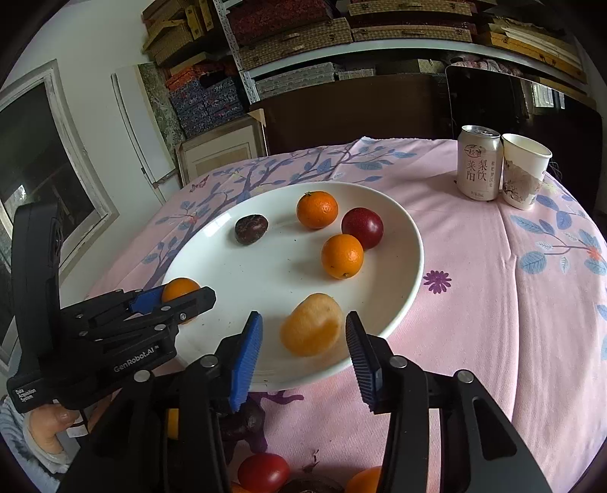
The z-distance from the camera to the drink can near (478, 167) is 20.7cm.
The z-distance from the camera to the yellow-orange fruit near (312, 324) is 13.6cm.
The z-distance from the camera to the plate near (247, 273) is 24.0cm.
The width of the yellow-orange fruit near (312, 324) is 4.4cm.
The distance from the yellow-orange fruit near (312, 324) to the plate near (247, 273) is 12.4cm.
